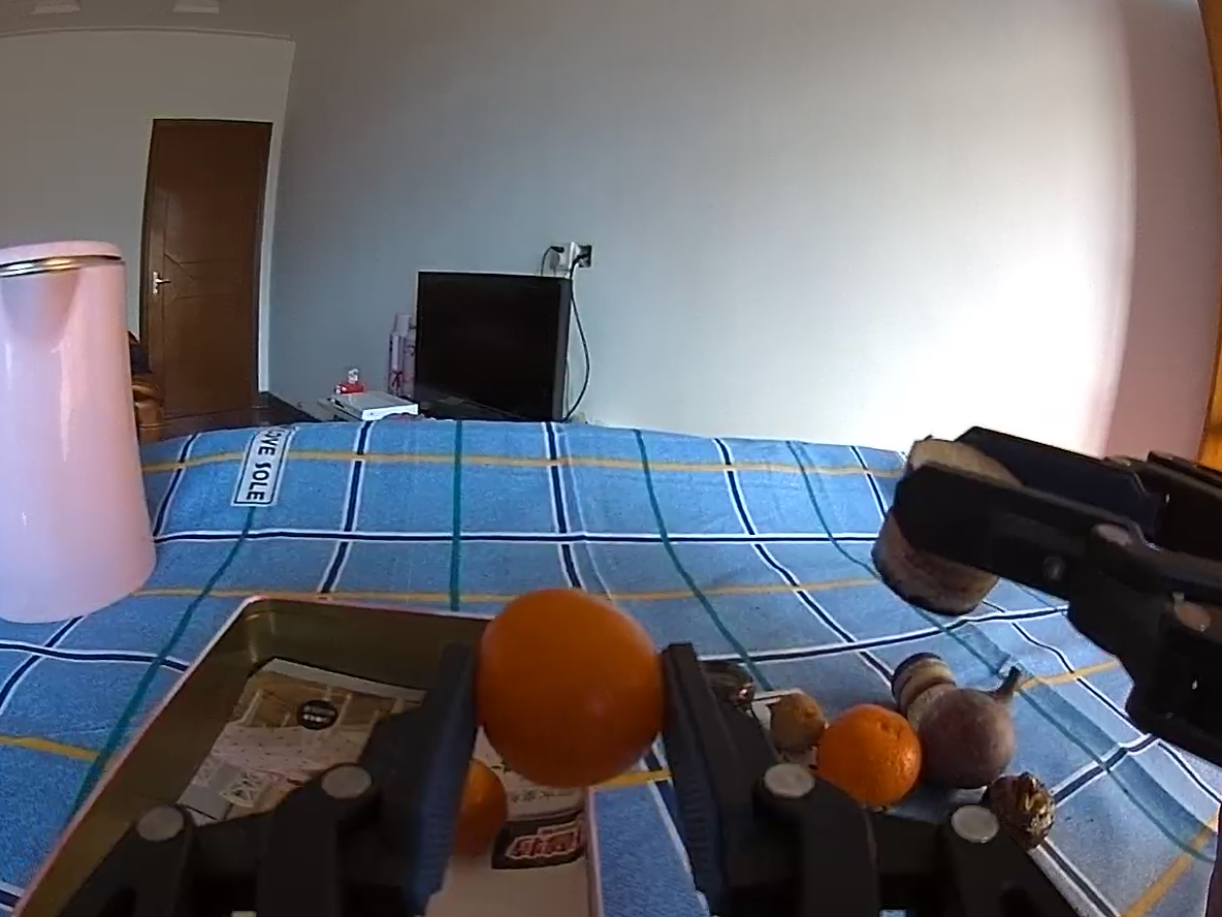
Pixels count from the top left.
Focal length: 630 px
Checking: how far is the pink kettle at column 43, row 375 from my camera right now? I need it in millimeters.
Depth: 249 mm.
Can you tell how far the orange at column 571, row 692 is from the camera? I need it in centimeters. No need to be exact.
I'd say 10 cm.
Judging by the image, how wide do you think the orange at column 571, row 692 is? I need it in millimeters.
I'd say 32 mm.
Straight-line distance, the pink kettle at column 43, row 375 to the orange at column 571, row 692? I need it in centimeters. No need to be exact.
About 33 cm apart.
